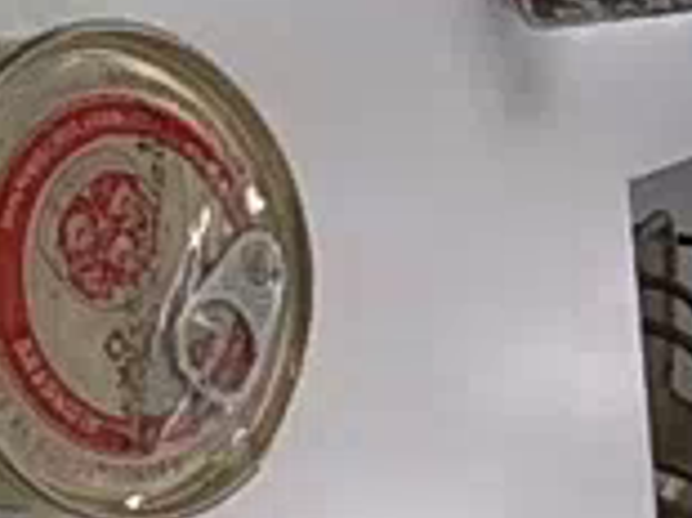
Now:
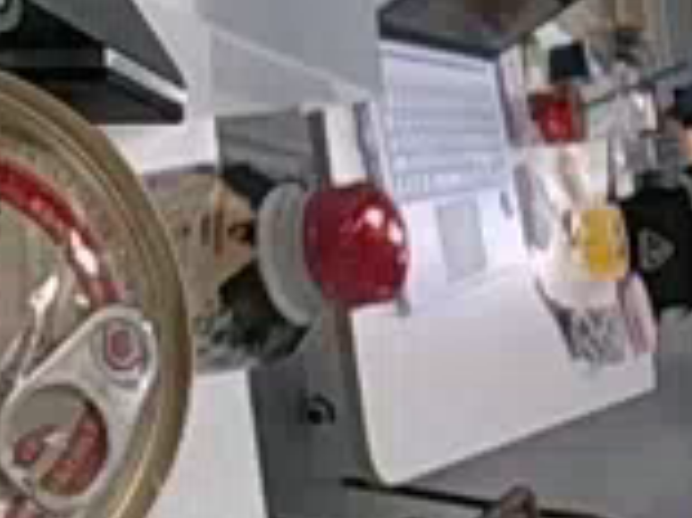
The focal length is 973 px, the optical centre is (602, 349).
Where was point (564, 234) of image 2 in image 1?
out of view
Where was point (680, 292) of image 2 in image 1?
out of view
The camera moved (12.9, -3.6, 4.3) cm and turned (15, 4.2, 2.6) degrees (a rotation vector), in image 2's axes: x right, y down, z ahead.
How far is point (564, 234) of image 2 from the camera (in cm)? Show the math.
Same point in image 1: out of view, so can't triangulate
Depth by eye ≈ 137.1 cm
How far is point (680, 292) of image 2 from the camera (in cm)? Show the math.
Same point in image 1: out of view, so can't triangulate
Depth by eye ≈ 181.7 cm
